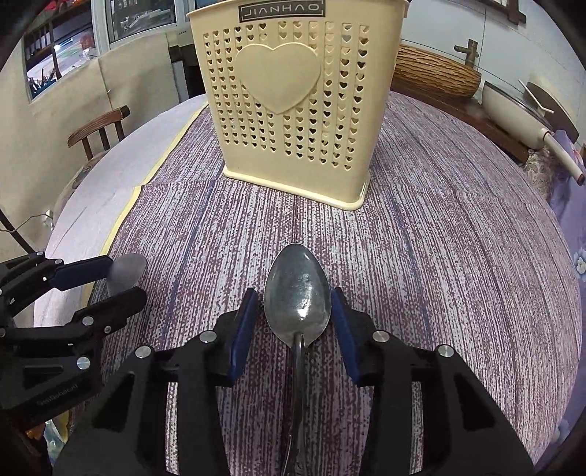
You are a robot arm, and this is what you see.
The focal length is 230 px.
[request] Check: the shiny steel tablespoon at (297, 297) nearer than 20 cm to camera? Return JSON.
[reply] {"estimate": true}
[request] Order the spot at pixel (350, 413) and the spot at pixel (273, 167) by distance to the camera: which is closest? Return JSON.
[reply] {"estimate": "spot at pixel (350, 413)"}
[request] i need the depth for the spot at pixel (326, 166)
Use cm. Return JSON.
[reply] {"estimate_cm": 15.4}
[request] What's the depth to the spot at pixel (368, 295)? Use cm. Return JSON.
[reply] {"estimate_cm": 12.9}
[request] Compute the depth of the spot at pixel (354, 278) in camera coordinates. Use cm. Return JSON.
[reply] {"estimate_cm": 13.6}
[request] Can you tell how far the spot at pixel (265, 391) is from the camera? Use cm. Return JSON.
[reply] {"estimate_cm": 9.5}
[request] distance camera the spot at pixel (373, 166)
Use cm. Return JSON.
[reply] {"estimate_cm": 21.3}
